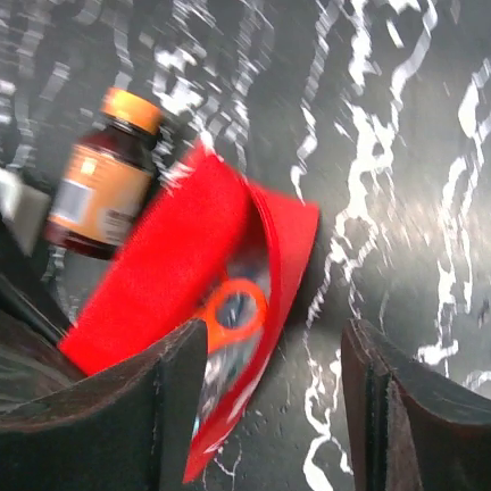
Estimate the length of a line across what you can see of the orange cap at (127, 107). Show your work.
True span ≈ 3.2 cm
Opposite edges: (106, 98), (159, 120)
Apparent span = √((159 - 106)² + (120 - 98)²) = 57 px
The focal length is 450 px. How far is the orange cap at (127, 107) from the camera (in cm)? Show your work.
Distance from the camera = focal length × true span / apparent span = 450 × 3.2 / 57 = 25.3 cm
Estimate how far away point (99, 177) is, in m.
0.254
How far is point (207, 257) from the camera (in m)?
0.159
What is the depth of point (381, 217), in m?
0.262
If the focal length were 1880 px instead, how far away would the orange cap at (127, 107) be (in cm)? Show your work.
Distance from the camera = focal length × true span / apparent span = 1880 × 3.2 / 57 = 105.5 cm
